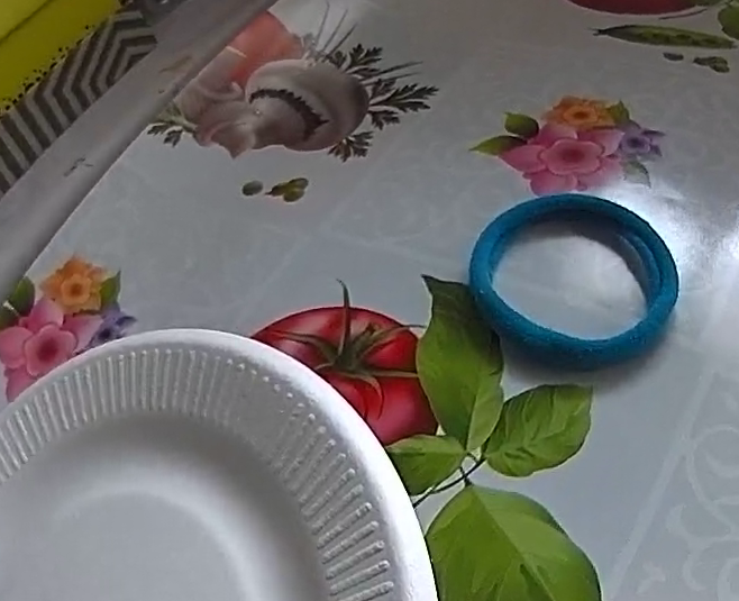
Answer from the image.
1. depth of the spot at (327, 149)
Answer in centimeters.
Depth: 25.2 centimeters.
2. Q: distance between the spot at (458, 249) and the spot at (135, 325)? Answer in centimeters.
Around 10.7 centimeters.
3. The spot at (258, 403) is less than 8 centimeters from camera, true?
no
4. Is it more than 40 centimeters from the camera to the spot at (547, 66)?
no
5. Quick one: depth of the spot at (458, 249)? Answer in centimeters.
20.0 centimeters, roughly.
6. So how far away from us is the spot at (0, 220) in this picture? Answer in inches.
I'd estimate 12.7 inches.
